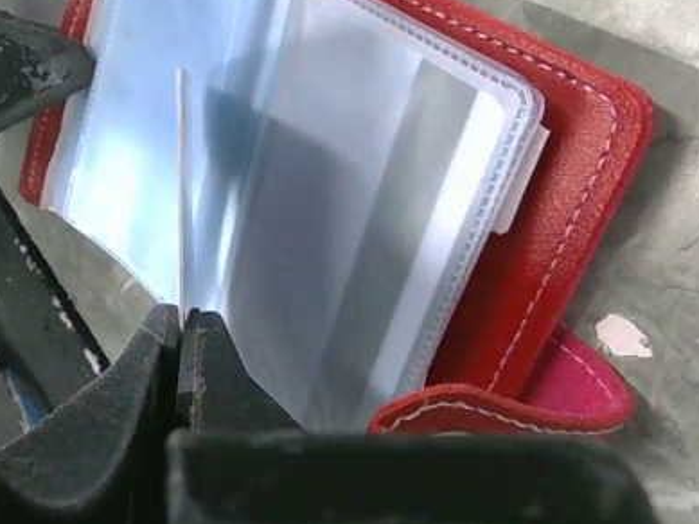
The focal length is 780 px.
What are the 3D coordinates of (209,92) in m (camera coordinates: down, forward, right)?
(-0.039, 0.177, -0.033)

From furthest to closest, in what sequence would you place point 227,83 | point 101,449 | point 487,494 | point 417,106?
point 227,83 → point 417,106 → point 101,449 → point 487,494

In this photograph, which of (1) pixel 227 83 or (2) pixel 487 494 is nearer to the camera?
(2) pixel 487 494

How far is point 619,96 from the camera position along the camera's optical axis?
0.118m

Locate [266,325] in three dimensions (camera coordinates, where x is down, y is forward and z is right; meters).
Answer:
(0.014, 0.177, -0.019)

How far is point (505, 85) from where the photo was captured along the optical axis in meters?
0.128

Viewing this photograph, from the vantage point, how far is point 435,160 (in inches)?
5.49

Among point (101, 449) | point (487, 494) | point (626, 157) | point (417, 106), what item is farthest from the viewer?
point (417, 106)

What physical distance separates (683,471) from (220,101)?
4.51 inches

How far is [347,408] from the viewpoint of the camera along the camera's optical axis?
0.531 ft

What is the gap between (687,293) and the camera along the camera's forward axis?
0.122m

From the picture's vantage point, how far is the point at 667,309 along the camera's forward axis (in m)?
0.124

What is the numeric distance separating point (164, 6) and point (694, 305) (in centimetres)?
13.1

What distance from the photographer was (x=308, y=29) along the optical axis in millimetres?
156

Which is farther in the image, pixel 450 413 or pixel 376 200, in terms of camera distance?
pixel 376 200

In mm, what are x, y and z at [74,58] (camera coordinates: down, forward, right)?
(-56, 201, -75)

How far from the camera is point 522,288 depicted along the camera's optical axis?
13.5cm

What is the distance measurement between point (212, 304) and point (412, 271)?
0.199ft

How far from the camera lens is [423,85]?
0.457 feet

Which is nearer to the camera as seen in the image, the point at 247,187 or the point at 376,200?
the point at 376,200

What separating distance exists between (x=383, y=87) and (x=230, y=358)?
0.200 feet

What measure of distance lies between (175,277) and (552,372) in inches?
3.78
